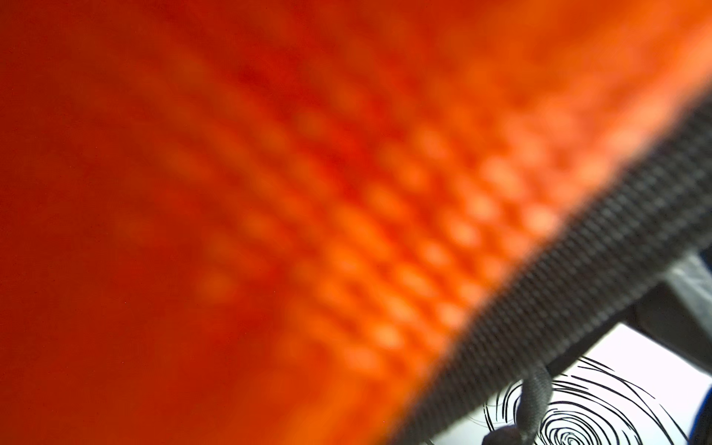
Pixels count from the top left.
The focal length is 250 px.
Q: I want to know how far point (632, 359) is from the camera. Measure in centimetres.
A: Roughly 44.0 cm.
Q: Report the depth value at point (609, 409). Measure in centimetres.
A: It's roughly 46.2 cm from the lens.
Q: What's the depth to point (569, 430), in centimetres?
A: About 49.9 cm.
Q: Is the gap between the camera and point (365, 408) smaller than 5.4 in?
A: Yes.
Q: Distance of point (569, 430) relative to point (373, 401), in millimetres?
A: The distance is about 703 mm.
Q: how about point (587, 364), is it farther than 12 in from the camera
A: Yes.
